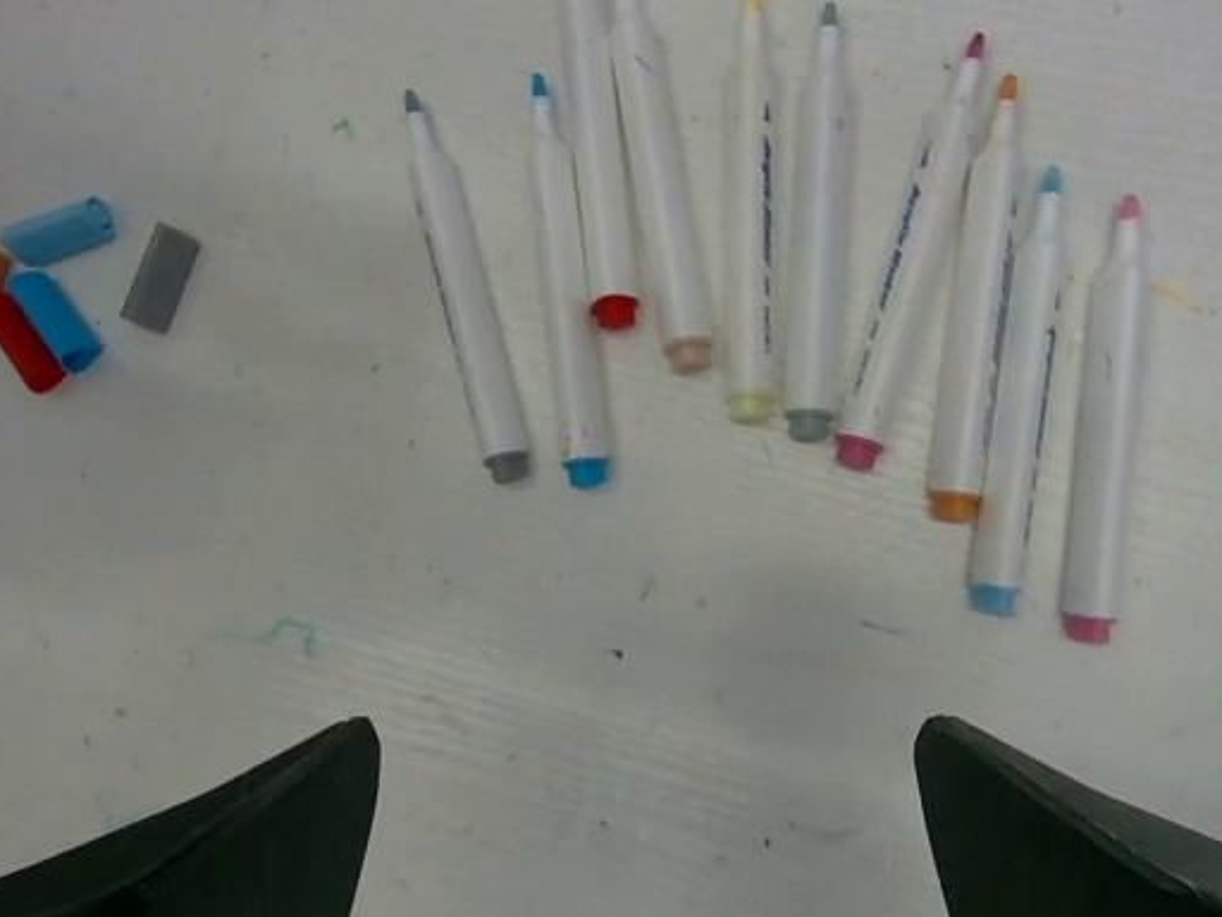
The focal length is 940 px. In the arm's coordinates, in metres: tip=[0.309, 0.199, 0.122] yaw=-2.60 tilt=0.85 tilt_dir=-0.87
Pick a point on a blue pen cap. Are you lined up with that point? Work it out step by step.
Blue pen cap: at (75, 228)
Spot straight below the gripper: (721, 639)
Offset right in the image: about -0.191 m
Offset up in the image: about 0.119 m
Image right, in the arm's axes = (cos(yaw), sin(yaw)) = (cos(-2.60), sin(-2.60)) = (-0.857, -0.516)
Image up, in the arm's axes = (-sin(yaw), cos(yaw)) = (0.516, -0.857)
Move = offset right * image right + offset up * image up = -0.191 * (-0.857, -0.516) + 0.119 * (0.516, -0.857) = (0.225, -0.003) m
Goal = tip + move = (0.309, 0.199) + (0.225, -0.003) = (0.534, 0.196) m
Length of the move = sqrt(0.225^2 + (-0.003)^2) = 0.225 m
Lined up (within 0.02 m)? 0.225 >= 0.02, so no
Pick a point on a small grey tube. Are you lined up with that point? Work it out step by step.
Small grey tube: at (170, 251)
Spot straight below the gripper: (721, 639)
Offset right in the image: about -0.163 m
Offset up in the image: about 0.112 m
Image right, in the arm's axes = (cos(yaw), sin(yaw)) = (cos(-2.60), sin(-2.60)) = (-0.857, -0.516)
Image up, in the arm's axes = (-sin(yaw), cos(yaw)) = (0.516, -0.857)
Move = offset right * image right + offset up * image up = -0.163 * (-0.857, -0.516) + 0.112 * (0.516, -0.857) = (0.197, -0.012) m
Goal = tip + move = (0.309, 0.199) + (0.197, -0.012) = (0.506, 0.187) m
Length of the move = sqrt(0.197^2 + (-0.012)^2) = 0.197 m
Lined up (within 0.02 m)? 0.197 >= 0.02, so no
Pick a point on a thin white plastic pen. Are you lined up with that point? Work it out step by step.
Thin white plastic pen: at (468, 299)
Spot straight below the gripper: (721, 639)
Offset right in the image: about -0.071 m
Offset up in the image: about 0.094 m
Image right, in the arm's axes = (cos(yaw), sin(yaw)) = (cos(-2.60), sin(-2.60)) = (-0.857, -0.516)
Image up, in the arm's axes = (-sin(yaw), cos(yaw)) = (0.516, -0.857)
Move = offset right * image right + offset up * image up = -0.071 * (-0.857, -0.516) + 0.094 * (0.516, -0.857) = (0.109, -0.044) m
Goal = tip + move = (0.309, 0.199) + (0.109, -0.044) = (0.418, 0.155) m
Length of the move = sqrt(0.109^2 + (-0.044)^2) = 0.118 m
Lined up (within 0.02 m)? 0.118 >= 0.02, so no
